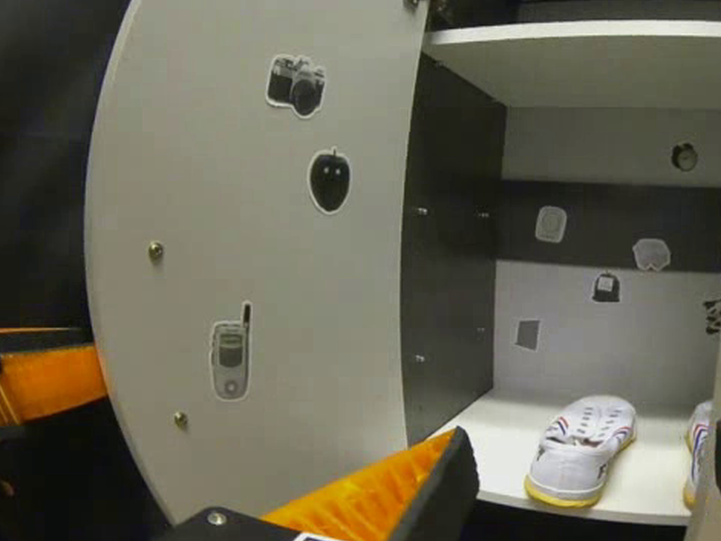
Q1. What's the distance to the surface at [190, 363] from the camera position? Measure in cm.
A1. 30.7 centimeters

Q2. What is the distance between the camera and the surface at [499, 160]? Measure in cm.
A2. 72.5 centimeters

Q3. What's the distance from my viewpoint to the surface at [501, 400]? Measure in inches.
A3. 28.0 inches

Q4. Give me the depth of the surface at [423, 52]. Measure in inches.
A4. 19.4 inches

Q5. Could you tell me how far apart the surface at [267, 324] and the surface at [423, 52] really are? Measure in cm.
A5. 35.7 centimeters

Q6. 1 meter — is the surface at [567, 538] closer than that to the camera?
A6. yes

